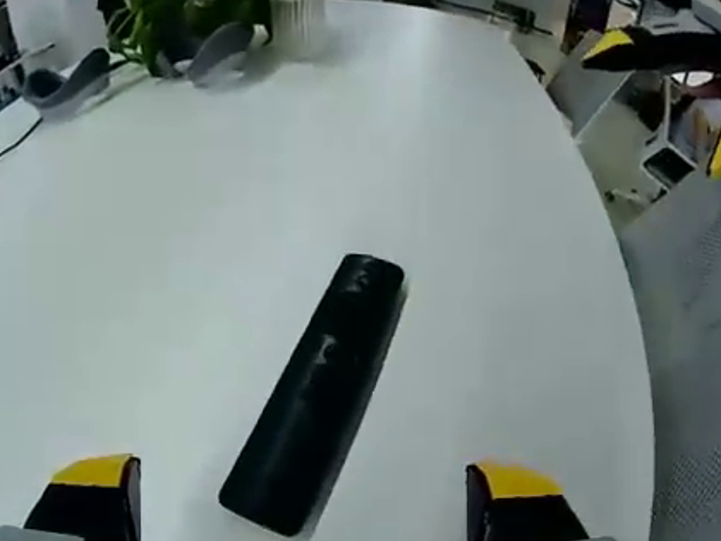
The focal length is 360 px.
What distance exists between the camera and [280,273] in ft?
0.701

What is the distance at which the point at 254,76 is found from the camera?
439 millimetres

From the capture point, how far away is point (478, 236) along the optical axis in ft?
0.826

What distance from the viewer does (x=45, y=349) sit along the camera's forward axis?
15.7 cm

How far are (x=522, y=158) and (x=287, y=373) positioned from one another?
31.4 cm

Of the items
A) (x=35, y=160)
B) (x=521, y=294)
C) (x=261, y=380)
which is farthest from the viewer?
(x=35, y=160)

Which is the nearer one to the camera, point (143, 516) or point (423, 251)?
point (143, 516)

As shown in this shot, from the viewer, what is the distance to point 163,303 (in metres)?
0.191

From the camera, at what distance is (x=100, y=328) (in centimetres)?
17.3

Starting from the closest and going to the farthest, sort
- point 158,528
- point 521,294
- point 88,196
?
point 158,528 → point 521,294 → point 88,196

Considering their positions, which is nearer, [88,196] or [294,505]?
[294,505]

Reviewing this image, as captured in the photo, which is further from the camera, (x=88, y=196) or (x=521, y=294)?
(x=88, y=196)

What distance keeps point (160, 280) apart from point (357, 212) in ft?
0.464

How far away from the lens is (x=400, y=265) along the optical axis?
226 millimetres

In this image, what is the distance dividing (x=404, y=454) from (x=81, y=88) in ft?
1.922

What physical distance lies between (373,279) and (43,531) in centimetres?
18.4

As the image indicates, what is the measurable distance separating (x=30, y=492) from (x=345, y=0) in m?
1.499

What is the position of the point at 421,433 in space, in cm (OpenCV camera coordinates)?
(3.1, 7.6, 15.8)

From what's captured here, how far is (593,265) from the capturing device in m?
0.247

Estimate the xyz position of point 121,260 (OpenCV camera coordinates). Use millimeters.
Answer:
(-162, -9, 209)

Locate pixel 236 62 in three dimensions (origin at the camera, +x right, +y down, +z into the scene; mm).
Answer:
(-157, -282, 410)

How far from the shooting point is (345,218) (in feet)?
0.821

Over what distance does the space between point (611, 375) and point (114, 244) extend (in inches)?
13.81
